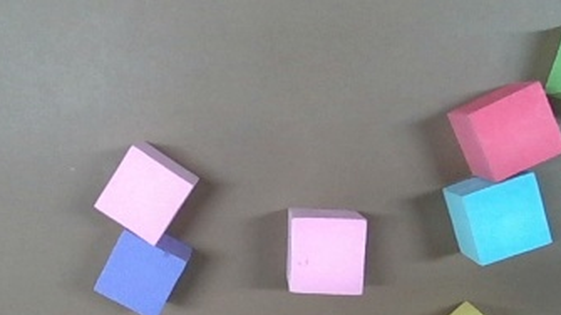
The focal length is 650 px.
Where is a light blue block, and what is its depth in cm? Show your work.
Location: (498, 216)
Endpoints: (488, 182), (510, 256)
Span in pixels = √((510 - 488)² + (256 - 182)²) = 77 px
Real span ≈ 6.3 cm
Distance = focal length · real span / span in pixels = 650 · 6.3 / 77 = 53.2 cm
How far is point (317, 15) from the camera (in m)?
0.550
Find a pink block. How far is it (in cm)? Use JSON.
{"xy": [509, 133], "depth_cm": 50.5}
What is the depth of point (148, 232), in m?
0.531
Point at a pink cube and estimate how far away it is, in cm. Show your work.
Location: (327, 238)
Endpoints: (325, 294), (327, 210)
Span in pixels = √((327 - 325)² + (294 - 210)²) = 84 px
Real span ≈ 6.9 cm
Distance = focal length · real span / span in pixels = 650 · 6.9 / 84 = 53.4 cm
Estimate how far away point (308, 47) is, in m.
0.556
